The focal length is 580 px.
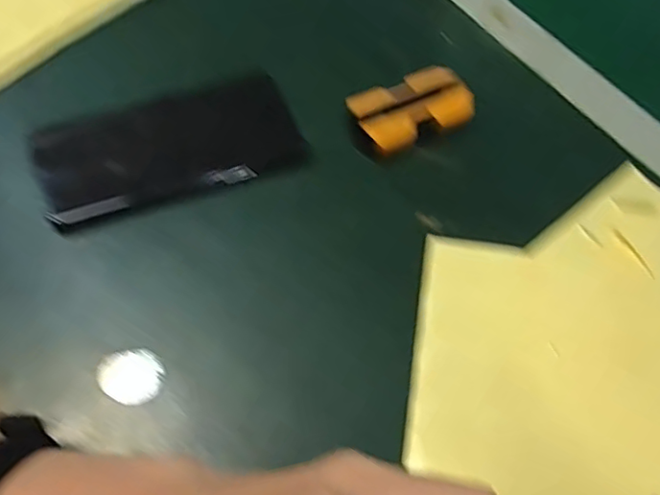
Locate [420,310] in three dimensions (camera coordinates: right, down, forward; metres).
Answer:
(0.050, 0.035, 0.319)

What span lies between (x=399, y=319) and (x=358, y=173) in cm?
9.6

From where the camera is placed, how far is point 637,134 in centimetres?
39.1

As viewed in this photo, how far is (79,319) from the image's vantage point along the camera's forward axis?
0.306 metres

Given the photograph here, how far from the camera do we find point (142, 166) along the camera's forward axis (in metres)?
0.341

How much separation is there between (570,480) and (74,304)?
0.266m

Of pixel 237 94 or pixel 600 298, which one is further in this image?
pixel 237 94

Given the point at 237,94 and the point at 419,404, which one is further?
the point at 237,94

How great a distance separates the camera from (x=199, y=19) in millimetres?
401

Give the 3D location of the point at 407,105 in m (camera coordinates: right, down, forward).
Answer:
(0.049, -0.089, 0.371)

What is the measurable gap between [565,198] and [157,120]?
25.5 centimetres

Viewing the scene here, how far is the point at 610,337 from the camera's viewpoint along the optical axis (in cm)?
31.1

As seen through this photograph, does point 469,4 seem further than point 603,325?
Yes

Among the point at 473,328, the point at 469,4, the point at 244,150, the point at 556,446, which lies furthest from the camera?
the point at 469,4

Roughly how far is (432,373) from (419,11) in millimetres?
281

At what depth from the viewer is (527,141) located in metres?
0.383

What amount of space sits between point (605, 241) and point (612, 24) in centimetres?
61.0

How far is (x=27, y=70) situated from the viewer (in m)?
0.388

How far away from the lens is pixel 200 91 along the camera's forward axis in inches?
14.48

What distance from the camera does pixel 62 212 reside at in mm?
327

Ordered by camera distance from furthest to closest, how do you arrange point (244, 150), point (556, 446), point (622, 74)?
point (622, 74) → point (244, 150) → point (556, 446)

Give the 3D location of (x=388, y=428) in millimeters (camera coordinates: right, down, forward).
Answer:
(29, 91, 288)

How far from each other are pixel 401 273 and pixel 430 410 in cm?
7.9
